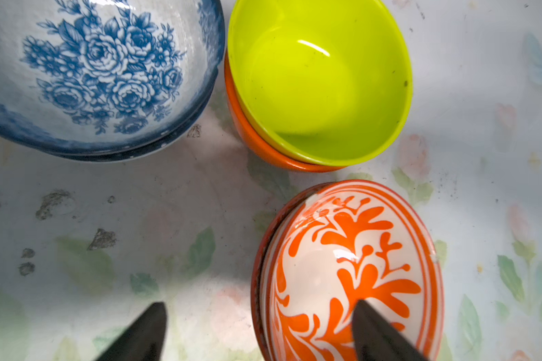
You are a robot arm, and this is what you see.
[INFO] jaw tip to the orange bowl @ <255, 142> distance: 3.0 in.
[INFO] the lime bowl @ <318, 56> depth along approach from the gripper tips: 4.7 in.
[INFO] required lateral move for the orange-white patterned bowl @ <351, 247>: Right.
[INFO] the lime bowl @ <318, 56> lateral offset from the fingertips: 1.7 in to the right.
